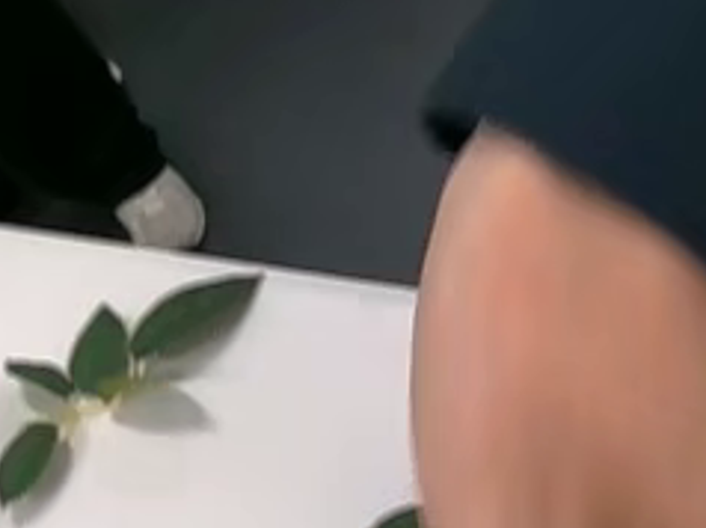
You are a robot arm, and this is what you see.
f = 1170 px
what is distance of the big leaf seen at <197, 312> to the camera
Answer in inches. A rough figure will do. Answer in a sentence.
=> The big leaf seen at <197, 312> is at a depth of 24 inches.
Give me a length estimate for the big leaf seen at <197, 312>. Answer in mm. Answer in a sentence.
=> The actual length of the big leaf seen at <197, 312> is close to 72 millimetres.
